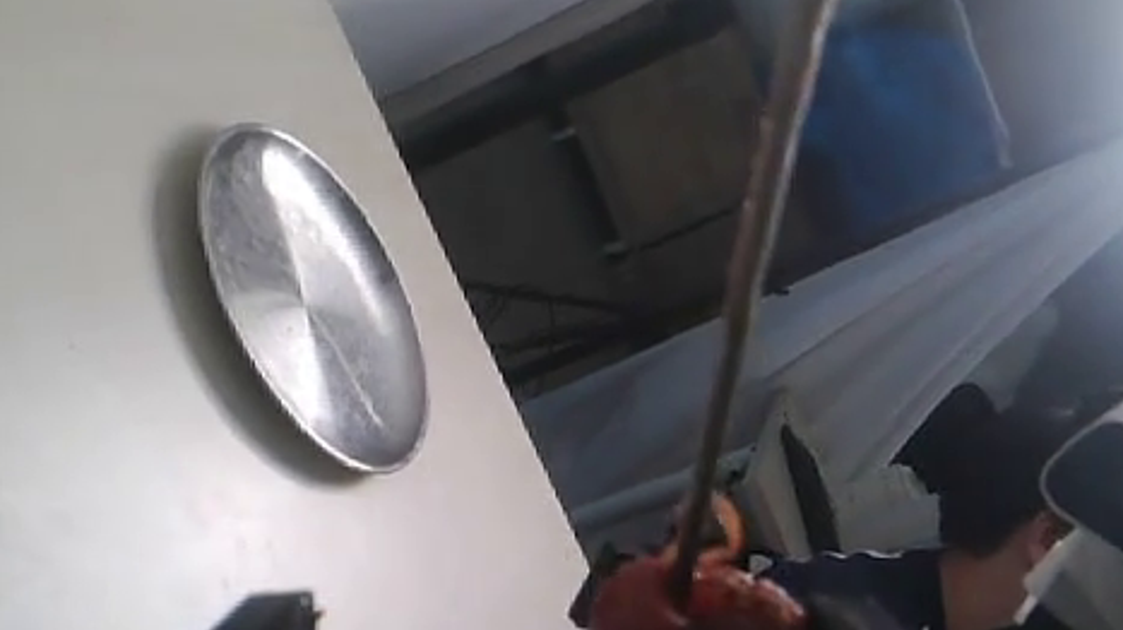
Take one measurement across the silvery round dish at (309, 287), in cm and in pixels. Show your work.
Real size ≈ 20.3 cm
Edge pixels: (228, 129), (397, 466)
Size in the image = √((397 − 228)² + (466 − 129)²) = 377 px
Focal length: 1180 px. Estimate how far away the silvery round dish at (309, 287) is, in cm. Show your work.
Depth = focal length × real size / size in the image = 1180 × 20.3 / 377 = 63.5 cm
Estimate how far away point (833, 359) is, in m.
2.256
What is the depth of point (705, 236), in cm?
356.1
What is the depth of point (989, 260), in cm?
221.1
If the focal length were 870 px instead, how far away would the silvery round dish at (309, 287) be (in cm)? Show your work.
Depth = focal length × real size / size in the image = 870 × 20.3 / 377 = 46.8 cm
